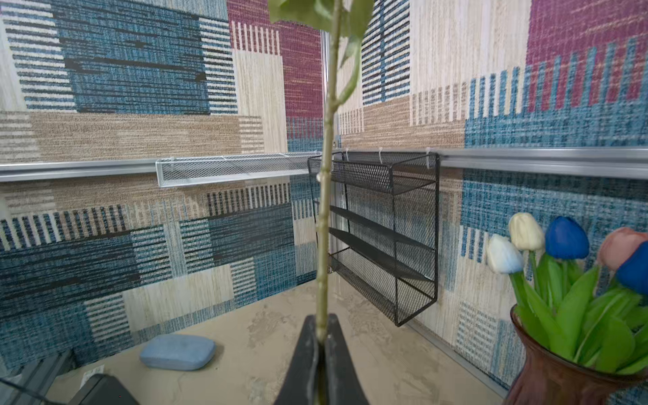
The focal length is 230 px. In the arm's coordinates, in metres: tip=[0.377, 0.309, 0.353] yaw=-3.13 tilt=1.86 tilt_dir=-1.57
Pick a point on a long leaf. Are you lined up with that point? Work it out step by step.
Long leaf: at (572, 308)
Spot straight below the gripper: (321, 330)
Gap right in the image ≈ 0.259 m
Gap up in the image ≈ 0.134 m
Image right, in the arm's axes = (cos(yaw), sin(yaw)) = (cos(-3.13), sin(-3.13)) = (-1.000, -0.012)
Image up, in the arm's axes = (-sin(yaw), cos(yaw)) = (0.012, -1.000)
Move = gap right · image right + gap up · image up = 0.259 · (-1.000, -0.012) + 0.134 · (0.012, -1.000) = (-0.257, -0.137) m
New position = tip + move = (0.377, 0.309) + (-0.257, -0.137) = (0.120, 0.172) m
Distance to move = √((-0.257)² + (-0.137)²) = 0.291 m
Lined up (within 0.02 m)? 0.291 ≥ 0.02, so no
